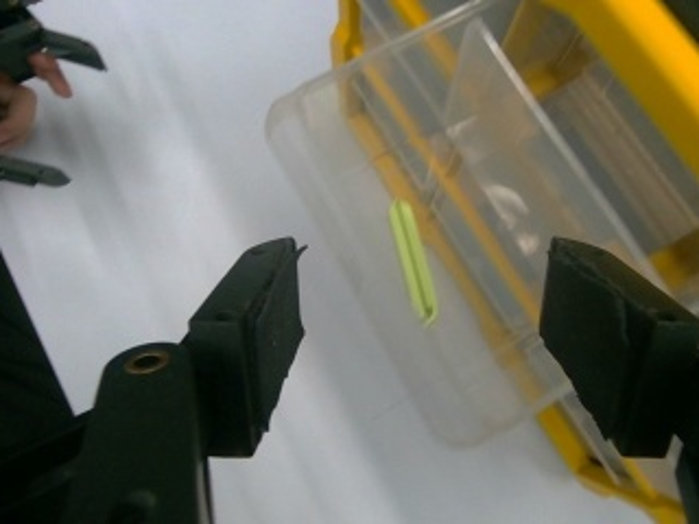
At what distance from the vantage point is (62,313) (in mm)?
430

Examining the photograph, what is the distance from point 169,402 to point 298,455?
0.370 metres

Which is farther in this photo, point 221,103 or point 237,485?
point 221,103

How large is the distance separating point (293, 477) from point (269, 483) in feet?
0.066

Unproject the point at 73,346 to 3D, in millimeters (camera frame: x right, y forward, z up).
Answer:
(-236, 423, -72)

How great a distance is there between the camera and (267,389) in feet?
0.270

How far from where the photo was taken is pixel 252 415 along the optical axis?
77 millimetres

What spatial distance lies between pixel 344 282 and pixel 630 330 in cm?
36.4

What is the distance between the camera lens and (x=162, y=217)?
1.466 ft

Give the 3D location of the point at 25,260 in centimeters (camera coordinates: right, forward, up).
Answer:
(-28.6, 44.0, 0.1)

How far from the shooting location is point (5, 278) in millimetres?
471

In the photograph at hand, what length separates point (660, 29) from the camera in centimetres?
12.4

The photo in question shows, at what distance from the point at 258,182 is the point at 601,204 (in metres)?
0.357

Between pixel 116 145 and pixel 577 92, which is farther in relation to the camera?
pixel 116 145

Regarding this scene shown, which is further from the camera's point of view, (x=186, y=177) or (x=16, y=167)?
(x=186, y=177)

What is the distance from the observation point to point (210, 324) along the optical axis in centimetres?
7.1

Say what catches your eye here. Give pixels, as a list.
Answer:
- drawer (359,164)
- strip (413,263)

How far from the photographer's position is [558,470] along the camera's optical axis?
1.291 ft
